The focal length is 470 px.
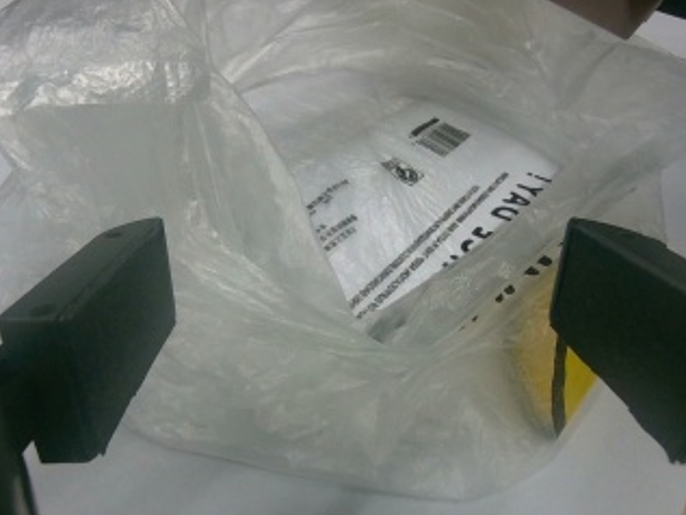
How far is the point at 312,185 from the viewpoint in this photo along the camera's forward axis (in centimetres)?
24.0

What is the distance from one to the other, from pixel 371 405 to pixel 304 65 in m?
0.256

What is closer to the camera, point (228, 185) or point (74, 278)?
point (74, 278)

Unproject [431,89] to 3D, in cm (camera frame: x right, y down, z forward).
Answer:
(6.1, -11.6, 32.7)

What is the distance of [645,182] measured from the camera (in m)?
0.252

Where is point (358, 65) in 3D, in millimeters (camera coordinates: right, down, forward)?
(11, -137, 335)

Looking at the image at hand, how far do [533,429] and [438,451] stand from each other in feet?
0.120

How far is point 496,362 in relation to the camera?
6.70 inches

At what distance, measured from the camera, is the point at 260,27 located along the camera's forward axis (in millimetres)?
306

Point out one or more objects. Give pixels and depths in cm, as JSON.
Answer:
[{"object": "crumpled bag", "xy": [306, 161], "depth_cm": 25.4}]

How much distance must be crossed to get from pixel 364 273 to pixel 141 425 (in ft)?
0.339

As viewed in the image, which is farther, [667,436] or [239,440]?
[239,440]

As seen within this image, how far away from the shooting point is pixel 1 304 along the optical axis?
170mm

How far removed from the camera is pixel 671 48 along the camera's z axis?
1.501 feet

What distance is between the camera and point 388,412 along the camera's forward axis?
14.6 centimetres

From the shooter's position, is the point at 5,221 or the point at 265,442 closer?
the point at 265,442

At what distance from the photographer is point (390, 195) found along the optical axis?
0.244 meters

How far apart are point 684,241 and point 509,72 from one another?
0.491ft
